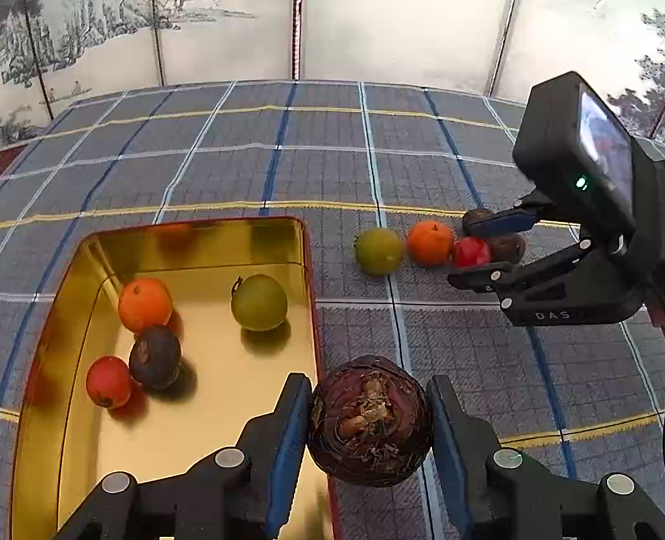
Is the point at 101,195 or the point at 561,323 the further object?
the point at 101,195

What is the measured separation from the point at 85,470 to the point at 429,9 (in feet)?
3.183

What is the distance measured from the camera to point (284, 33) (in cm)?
79.3

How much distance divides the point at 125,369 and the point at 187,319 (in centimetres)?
6.2

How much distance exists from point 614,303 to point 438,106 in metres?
0.459

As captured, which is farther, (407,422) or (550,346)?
(550,346)

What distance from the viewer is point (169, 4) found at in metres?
0.824

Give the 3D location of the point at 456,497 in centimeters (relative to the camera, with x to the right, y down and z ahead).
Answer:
(2.5, 4.7, 6.7)

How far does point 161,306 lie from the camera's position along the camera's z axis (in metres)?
0.242

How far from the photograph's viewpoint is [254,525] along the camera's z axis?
60 millimetres

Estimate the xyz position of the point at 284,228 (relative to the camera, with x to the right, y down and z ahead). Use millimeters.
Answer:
(-33, -29, 269)

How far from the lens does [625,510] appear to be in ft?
0.151

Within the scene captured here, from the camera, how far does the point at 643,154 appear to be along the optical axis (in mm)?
152

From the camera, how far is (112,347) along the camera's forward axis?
9.59 inches

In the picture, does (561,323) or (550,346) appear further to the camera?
(550,346)

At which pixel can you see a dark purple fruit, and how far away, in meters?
(369,429), 0.092 meters

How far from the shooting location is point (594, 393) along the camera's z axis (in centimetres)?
22.4

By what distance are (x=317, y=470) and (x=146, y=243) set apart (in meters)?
0.197
